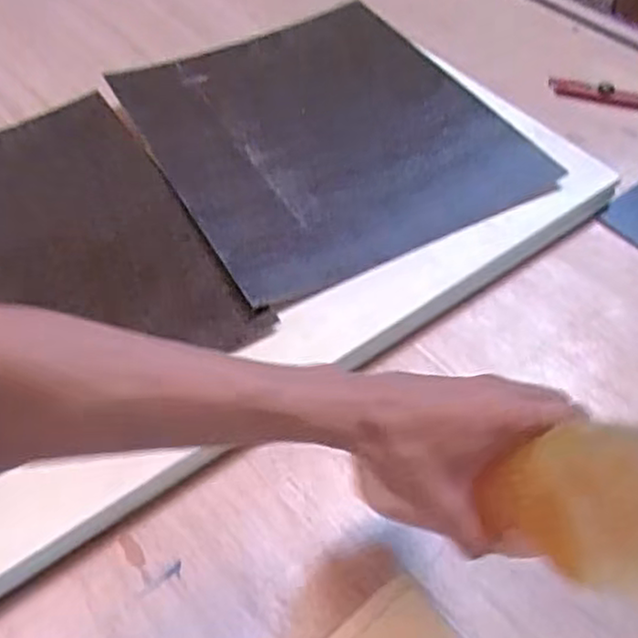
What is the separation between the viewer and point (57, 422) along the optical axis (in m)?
0.35

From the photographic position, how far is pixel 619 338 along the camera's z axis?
0.75m

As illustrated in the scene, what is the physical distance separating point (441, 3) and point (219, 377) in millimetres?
989

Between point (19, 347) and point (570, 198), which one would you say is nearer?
point (19, 347)

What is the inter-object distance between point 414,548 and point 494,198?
40.3 centimetres

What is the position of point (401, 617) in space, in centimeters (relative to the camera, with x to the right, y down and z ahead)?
(5.9, 21.6, 52.7)

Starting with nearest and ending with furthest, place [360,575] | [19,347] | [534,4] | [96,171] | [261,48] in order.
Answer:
[19,347]
[360,575]
[96,171]
[261,48]
[534,4]

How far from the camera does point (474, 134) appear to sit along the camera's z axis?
0.87m

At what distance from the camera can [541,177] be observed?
0.82 m

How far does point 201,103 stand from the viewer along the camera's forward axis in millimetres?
938

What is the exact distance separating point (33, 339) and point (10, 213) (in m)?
0.54

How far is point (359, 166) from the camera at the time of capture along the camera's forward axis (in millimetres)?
849

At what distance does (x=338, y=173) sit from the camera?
841 mm

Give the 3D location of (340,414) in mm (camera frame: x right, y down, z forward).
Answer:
(12, 53, 396)

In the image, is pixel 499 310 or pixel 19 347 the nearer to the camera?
pixel 19 347

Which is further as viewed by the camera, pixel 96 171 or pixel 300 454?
pixel 96 171

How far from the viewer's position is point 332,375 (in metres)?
0.42

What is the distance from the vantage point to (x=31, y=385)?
343 mm

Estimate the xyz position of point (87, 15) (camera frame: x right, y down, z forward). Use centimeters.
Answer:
(-39.5, -51.8, 119.9)

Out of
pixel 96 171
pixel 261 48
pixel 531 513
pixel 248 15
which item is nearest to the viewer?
pixel 531 513

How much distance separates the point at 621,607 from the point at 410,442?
0.972 ft

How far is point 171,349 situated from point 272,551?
29.4 cm

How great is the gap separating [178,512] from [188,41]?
32.74 inches
